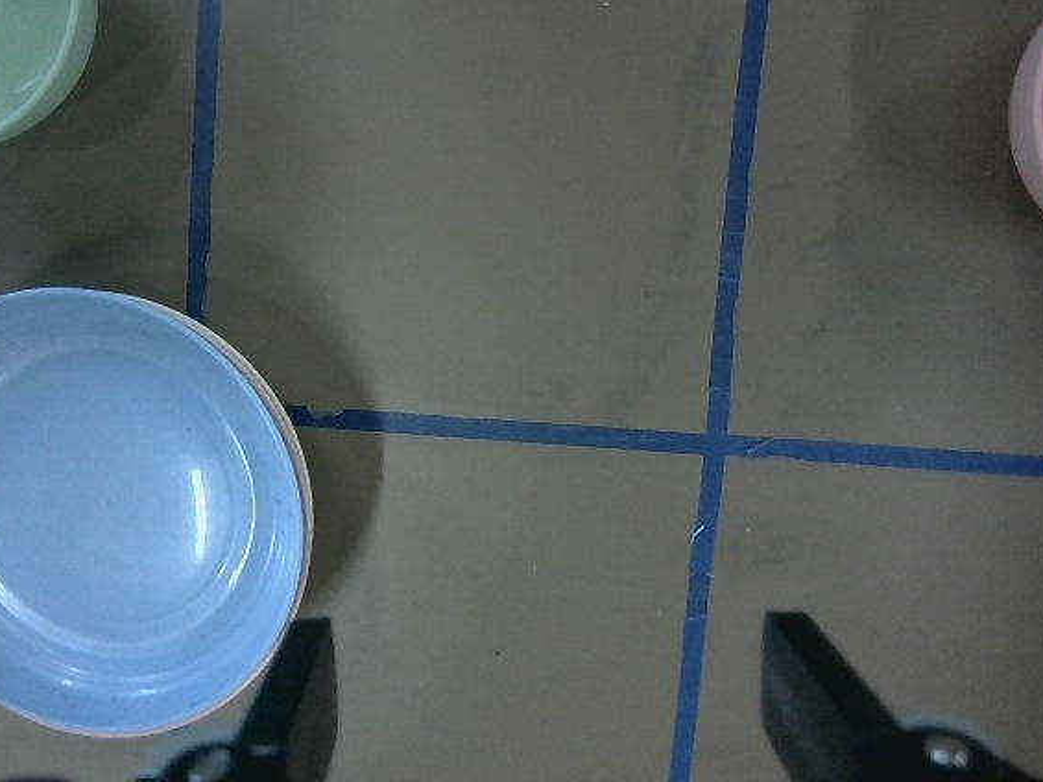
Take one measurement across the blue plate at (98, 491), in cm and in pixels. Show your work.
True size ≈ 20.0 cm
Edge pixels: (98, 292), (98, 734)
Size in pixels = 734 - 292 = 442 px
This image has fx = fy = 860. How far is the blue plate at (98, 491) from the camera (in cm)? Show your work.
Distance = focal length × true size / size in pixels = 860 × 20.0 / 442 = 38.9 cm
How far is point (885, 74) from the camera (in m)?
0.377
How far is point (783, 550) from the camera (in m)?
0.400
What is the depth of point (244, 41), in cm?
38.5
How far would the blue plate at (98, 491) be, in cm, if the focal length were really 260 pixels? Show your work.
Distance = focal length × true size / size in pixels = 260 × 20.0 / 442 = 11.8 cm
